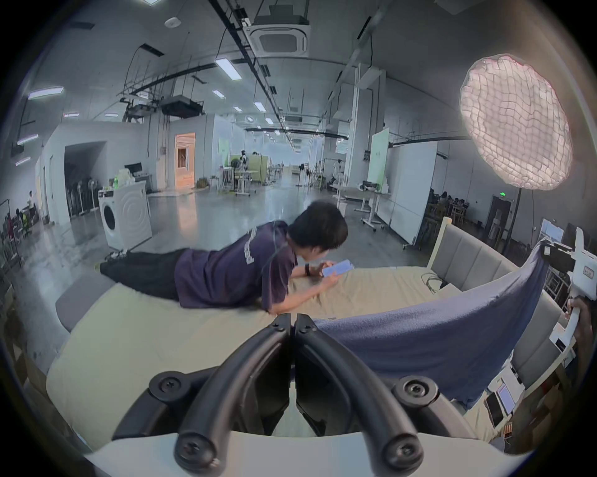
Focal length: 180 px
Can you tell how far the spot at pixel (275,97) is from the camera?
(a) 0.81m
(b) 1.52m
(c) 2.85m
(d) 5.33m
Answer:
d
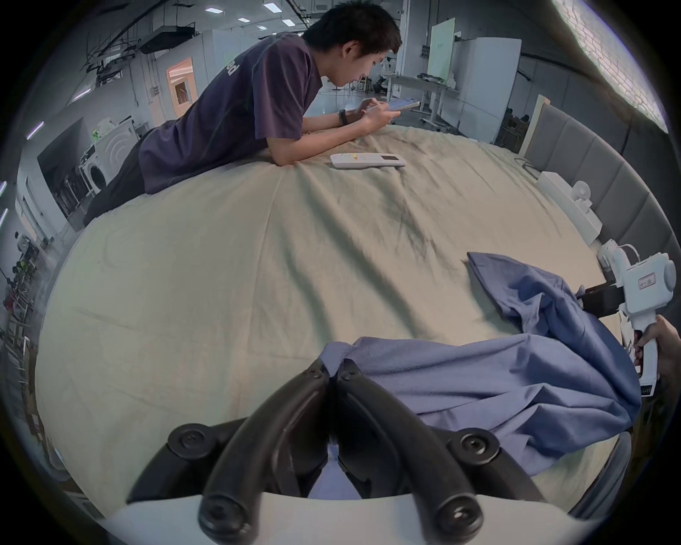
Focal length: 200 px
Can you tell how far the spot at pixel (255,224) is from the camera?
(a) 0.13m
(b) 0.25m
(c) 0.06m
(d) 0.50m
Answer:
b
